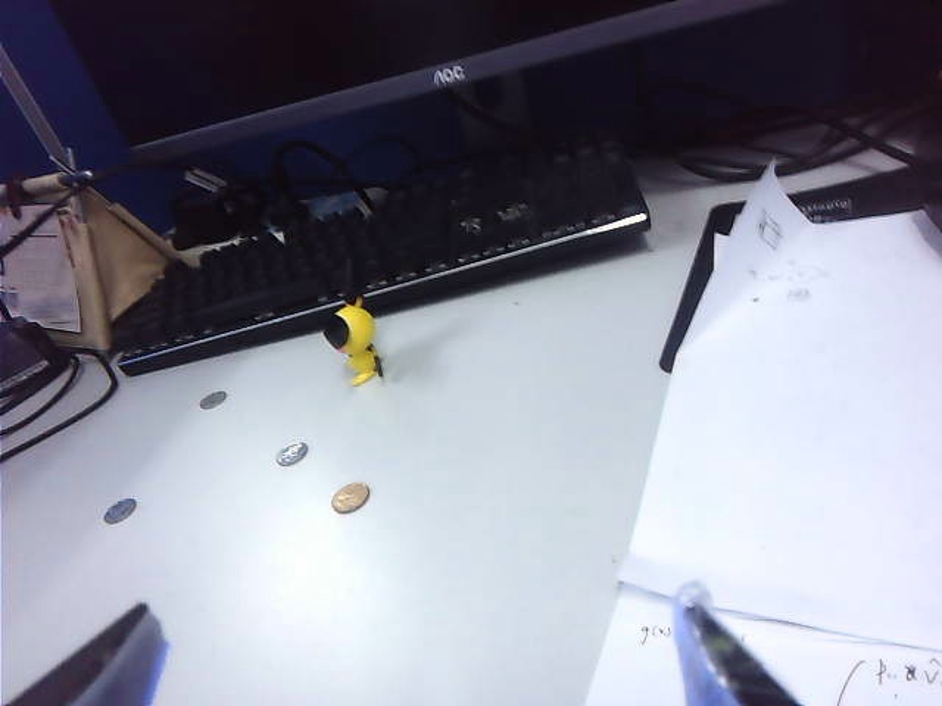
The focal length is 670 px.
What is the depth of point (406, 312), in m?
0.499
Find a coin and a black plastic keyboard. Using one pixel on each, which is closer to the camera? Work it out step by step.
Coin: at (351, 496), depth ~ 34.5 cm
Black plastic keyboard: at (515, 212), depth ~ 49.2 cm
Compare the depths: 34.5 < 49.2
Answer: coin
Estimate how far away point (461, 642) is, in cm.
25.8
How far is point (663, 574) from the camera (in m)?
0.258
